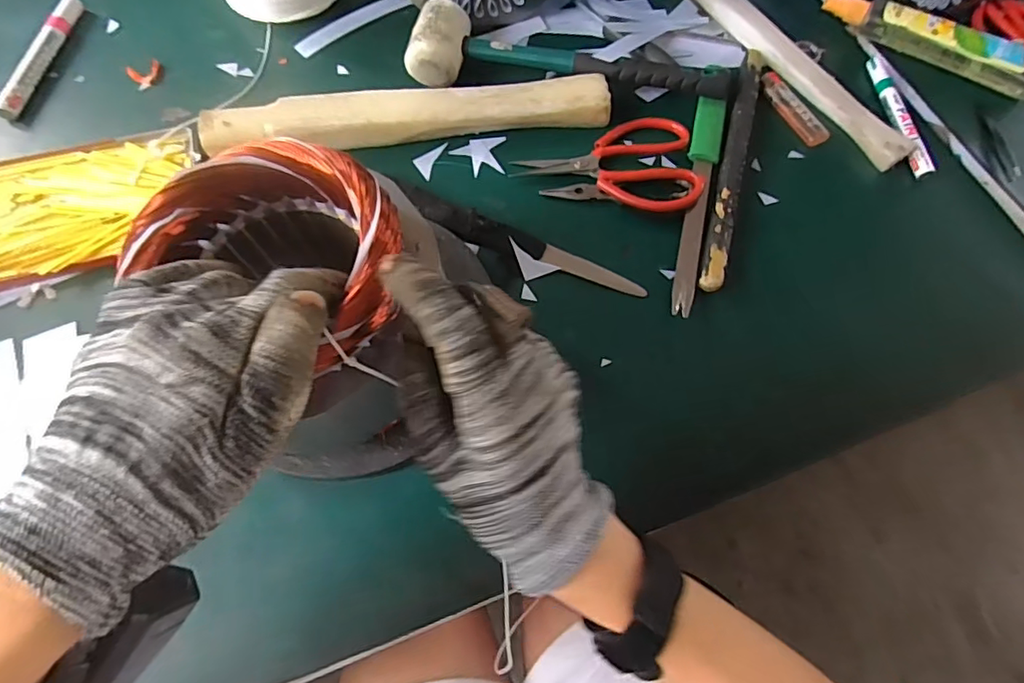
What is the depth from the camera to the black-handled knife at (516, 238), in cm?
42.5
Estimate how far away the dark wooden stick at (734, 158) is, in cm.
46.5
